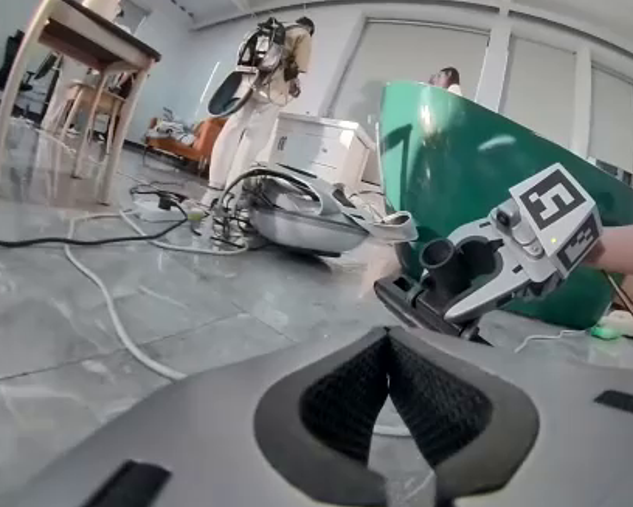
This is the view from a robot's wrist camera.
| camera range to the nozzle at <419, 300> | 266 mm |
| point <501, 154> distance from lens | 479 mm |
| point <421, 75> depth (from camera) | 1889 mm |
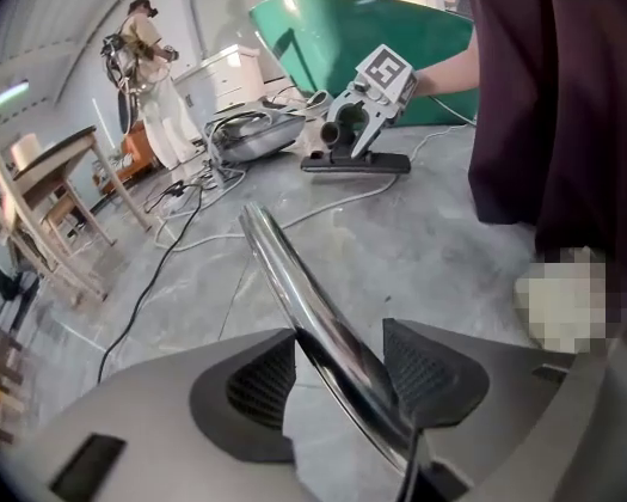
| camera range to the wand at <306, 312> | 114 mm |
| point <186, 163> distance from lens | 1396 mm |
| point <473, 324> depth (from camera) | 156 mm |
